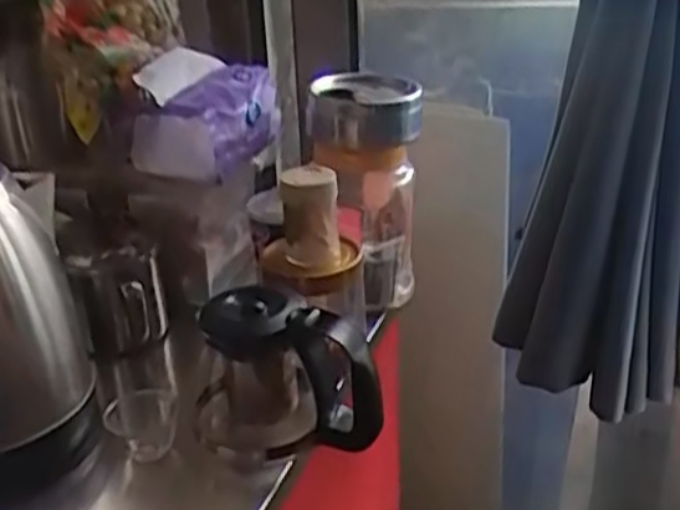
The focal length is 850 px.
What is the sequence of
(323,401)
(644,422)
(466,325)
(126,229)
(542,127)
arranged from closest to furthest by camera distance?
(323,401), (542,127), (126,229), (644,422), (466,325)

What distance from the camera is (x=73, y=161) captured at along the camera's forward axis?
2.578ft

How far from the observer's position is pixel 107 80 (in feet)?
2.343

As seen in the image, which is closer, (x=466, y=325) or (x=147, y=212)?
(x=147, y=212)

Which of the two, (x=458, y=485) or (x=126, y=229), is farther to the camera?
(x=458, y=485)

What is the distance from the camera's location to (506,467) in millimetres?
1251

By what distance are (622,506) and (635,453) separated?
0.369ft

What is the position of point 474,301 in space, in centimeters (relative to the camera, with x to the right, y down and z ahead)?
(17.5, 6.1, 110.0)

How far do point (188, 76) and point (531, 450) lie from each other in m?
0.748

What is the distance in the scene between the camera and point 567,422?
1092 millimetres

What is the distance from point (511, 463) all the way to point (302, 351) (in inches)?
29.00

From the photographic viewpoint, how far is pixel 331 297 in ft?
2.290

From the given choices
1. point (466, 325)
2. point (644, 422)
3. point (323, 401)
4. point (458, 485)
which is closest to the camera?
point (323, 401)

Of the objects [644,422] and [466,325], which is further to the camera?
[466,325]

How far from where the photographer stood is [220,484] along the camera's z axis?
63.3 centimetres

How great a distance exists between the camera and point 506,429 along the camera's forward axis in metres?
1.210

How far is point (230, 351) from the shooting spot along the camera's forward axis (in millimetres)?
607

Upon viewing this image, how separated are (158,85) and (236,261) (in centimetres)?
22.1

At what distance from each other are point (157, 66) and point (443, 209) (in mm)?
448

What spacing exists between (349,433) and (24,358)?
232mm

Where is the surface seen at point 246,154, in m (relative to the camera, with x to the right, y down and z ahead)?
(-0.079, -0.085, 0.727)

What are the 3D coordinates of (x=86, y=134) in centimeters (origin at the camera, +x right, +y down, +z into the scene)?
(-21.1, -10.0, 71.8)

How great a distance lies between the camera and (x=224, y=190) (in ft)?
2.387
